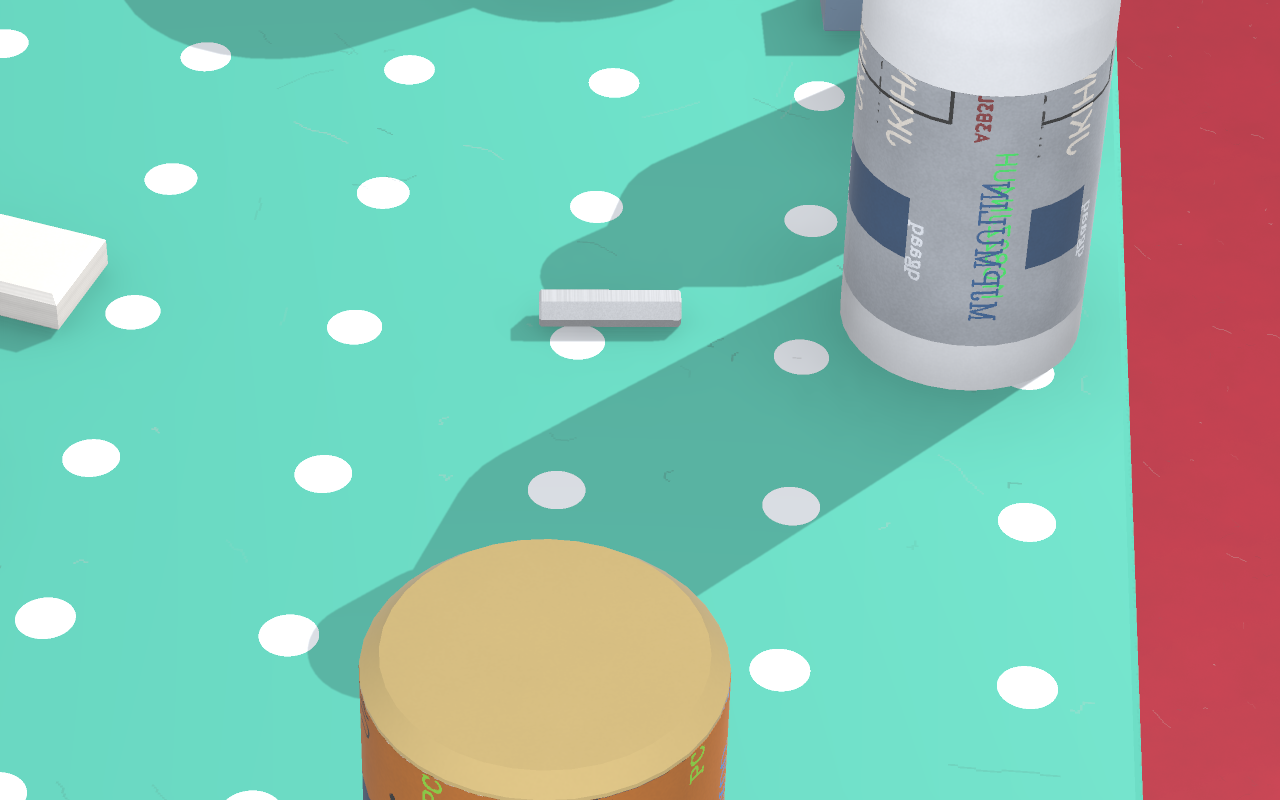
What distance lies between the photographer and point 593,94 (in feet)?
3.560

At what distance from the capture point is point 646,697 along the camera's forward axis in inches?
29.22

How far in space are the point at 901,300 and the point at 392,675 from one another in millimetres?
271

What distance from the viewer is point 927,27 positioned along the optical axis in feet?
3.023

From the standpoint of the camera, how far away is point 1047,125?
3.073 feet

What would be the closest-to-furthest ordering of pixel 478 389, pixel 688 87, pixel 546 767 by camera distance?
pixel 546 767
pixel 478 389
pixel 688 87

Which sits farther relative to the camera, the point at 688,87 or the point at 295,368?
the point at 688,87

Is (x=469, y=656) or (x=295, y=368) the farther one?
(x=295, y=368)

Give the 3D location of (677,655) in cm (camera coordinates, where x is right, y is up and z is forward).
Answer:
(0.7, -5.1, 75.2)

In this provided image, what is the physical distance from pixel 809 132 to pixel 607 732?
1.216 feet

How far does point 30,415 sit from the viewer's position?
0.971m

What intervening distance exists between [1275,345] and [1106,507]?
153.7 cm

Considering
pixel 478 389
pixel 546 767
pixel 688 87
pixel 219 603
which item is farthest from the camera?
pixel 688 87

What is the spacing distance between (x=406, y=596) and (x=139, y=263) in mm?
283

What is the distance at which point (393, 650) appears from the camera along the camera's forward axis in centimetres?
75.1

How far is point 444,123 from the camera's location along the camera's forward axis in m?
1.073

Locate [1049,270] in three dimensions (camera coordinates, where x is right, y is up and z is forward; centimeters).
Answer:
(10.5, 3.3, 97.0)

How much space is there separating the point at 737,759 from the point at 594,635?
0.137 m

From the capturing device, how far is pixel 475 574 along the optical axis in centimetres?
76.8

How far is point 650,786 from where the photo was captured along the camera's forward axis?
2.404 feet

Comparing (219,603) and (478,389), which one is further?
(478,389)

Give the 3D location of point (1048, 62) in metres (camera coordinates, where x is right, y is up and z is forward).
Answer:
(0.100, 0.082, 0.924)

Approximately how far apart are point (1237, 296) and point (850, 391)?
5.091 ft
